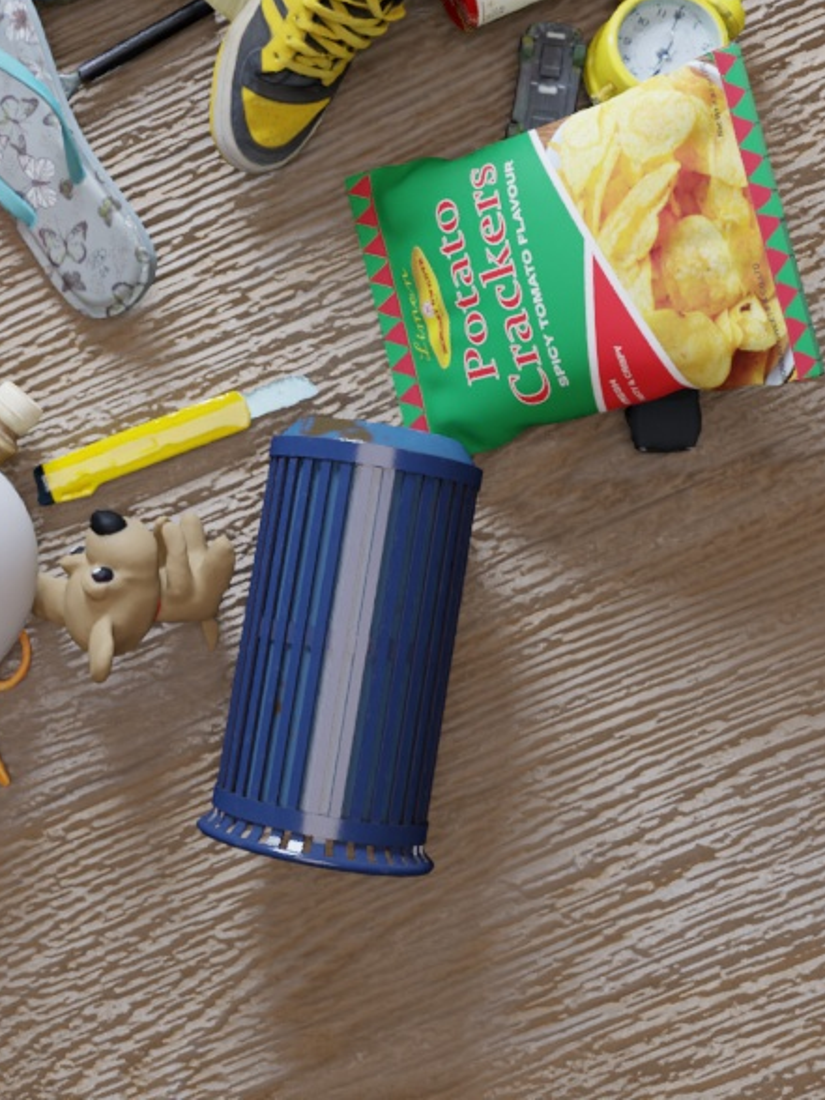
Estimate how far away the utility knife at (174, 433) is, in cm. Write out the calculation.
Opposite edges: (36, 490), (312, 381)
Physical size across the line of sight ≈ 18.8 cm
Size in pixels = √((312 - 36)² + (490 - 381)²) = 297 px
Focal length ≈ 1720 px
Depth = focal length × physical size / size in pixels = 1720 × 18.8 / 297 = 108.9 cm
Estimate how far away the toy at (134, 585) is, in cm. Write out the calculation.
Opposite edges: (36, 587), (228, 587)
Physical size across the line of sight ≈ 11.8 cm
Size in pixels = 228 - 36 = 192 px
Depth = focal length × physical size / size in pixels = 1720 × 11.8 / 192 = 105.7 cm
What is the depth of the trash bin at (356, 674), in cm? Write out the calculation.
Opposite edges: (382, 423), (315, 866)
Physical size across the line of sight ≈ 26.6 cm
Size in pixels = √((382 - 315)² + (866 - 423)²) = 448 px
Depth = focal length × physical size / size in pixels = 1720 × 26.6 / 448 = 102.1 cm
